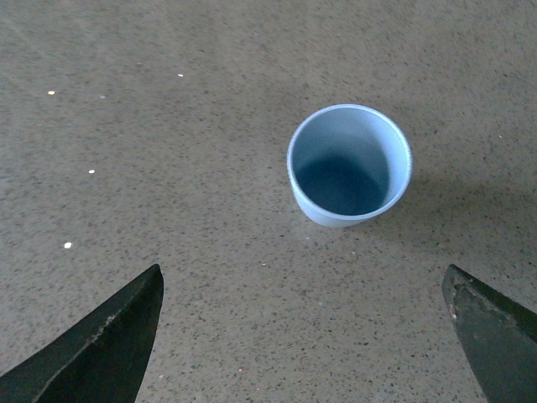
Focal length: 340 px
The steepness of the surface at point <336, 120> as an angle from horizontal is 85 deg.
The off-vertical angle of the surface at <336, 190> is 88 deg.
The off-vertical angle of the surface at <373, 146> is 6 deg.
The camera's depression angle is 74 deg.
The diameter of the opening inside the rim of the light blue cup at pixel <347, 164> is 74 millimeters.
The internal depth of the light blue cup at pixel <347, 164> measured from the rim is 103 millimeters.
